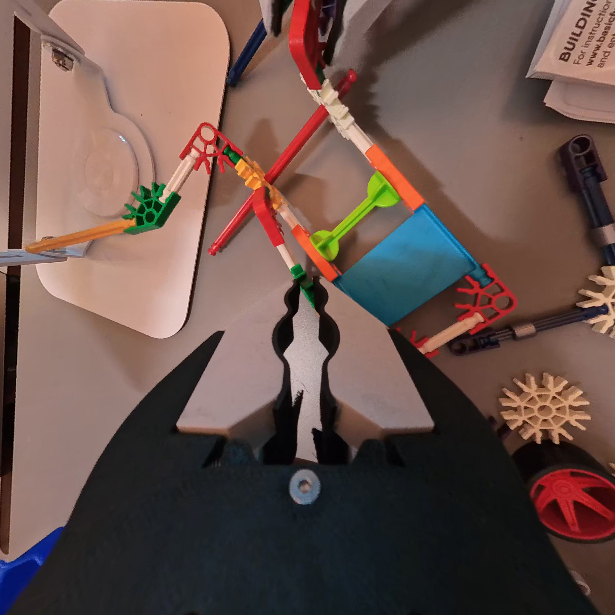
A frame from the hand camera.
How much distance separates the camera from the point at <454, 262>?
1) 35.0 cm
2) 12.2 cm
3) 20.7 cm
2
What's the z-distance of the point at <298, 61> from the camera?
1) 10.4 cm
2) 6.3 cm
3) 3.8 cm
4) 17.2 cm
1
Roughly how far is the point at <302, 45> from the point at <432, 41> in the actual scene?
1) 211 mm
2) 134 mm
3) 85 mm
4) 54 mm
3
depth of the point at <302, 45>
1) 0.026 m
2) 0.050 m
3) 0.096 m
3
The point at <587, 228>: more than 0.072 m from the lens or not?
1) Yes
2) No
1
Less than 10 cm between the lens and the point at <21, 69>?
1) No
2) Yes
1
